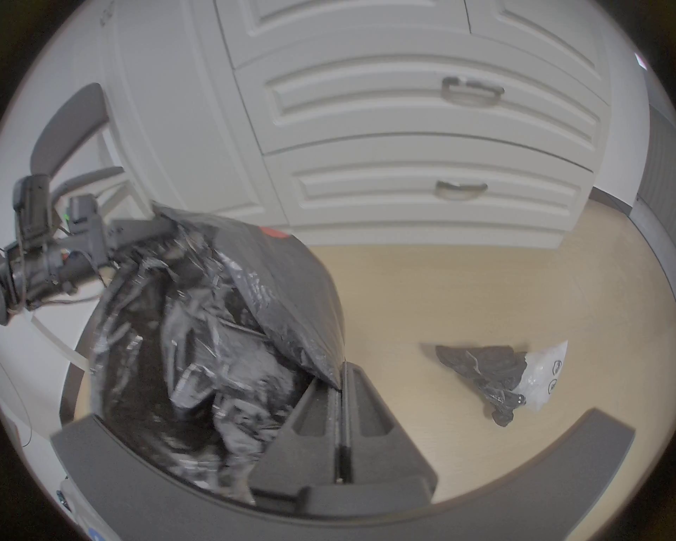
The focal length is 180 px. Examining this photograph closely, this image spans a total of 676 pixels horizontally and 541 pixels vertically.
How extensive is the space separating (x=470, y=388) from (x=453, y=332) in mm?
103

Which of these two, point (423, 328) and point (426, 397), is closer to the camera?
point (426, 397)

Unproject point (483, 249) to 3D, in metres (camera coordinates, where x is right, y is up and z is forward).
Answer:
(0.380, 0.055, 0.397)

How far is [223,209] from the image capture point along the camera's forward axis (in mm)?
450

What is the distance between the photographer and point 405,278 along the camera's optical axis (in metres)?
0.391

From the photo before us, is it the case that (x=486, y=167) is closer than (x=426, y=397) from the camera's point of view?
No

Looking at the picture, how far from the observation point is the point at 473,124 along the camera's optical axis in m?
0.213

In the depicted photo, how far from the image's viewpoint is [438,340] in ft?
0.943

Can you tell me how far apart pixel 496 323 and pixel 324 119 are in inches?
19.45

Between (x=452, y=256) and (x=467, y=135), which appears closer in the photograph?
(x=467, y=135)

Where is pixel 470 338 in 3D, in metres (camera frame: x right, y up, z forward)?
(0.238, -0.122, 0.273)

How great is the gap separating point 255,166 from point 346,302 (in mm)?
356

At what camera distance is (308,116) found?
260 millimetres

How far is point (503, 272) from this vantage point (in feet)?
1.131

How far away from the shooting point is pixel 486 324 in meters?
0.282

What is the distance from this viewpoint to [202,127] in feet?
0.896

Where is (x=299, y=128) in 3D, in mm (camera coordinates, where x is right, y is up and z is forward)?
(-72, 261, 280)

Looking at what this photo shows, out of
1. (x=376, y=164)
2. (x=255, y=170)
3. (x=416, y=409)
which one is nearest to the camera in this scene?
(x=416, y=409)

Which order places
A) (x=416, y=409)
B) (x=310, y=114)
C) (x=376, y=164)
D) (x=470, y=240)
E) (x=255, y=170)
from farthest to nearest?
(x=470, y=240), (x=255, y=170), (x=376, y=164), (x=310, y=114), (x=416, y=409)

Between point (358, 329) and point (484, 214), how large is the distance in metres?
0.377

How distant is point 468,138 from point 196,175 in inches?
24.44

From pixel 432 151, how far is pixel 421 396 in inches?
16.29

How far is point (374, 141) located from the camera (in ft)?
0.922
